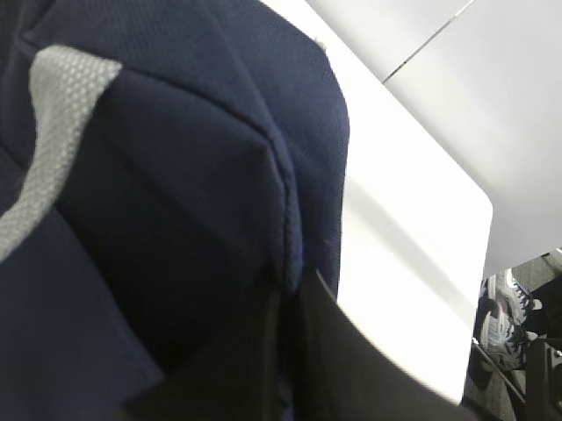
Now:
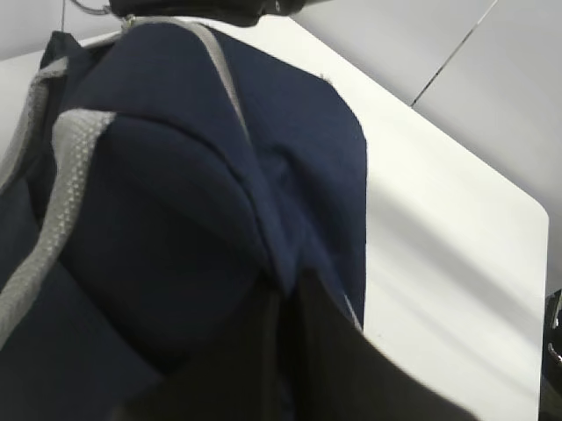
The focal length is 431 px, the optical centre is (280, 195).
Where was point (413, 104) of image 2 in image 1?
[385, 81]
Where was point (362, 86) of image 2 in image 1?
[339, 52]
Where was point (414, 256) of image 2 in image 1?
[369, 229]
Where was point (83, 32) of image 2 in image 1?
out of view
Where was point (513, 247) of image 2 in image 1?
[458, 233]
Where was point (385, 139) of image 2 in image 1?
[356, 111]
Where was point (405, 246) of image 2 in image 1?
[362, 219]
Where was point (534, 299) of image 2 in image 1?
[471, 283]
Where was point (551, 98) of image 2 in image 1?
[516, 95]
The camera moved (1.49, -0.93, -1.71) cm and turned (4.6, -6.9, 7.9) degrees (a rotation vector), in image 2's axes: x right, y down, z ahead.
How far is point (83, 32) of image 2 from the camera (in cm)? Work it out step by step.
In image 1: out of view, so can't triangulate
Depth ≈ 52.0 cm
